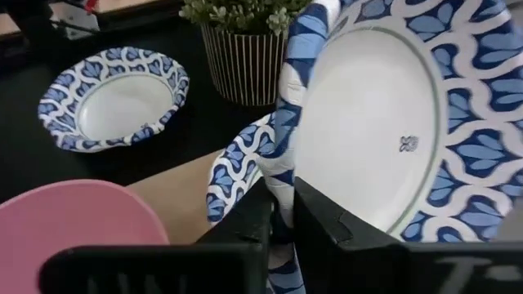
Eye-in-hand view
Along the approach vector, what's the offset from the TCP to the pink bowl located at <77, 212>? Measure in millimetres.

67 millimetres

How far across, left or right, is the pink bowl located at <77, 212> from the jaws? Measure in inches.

left 5.6 inches

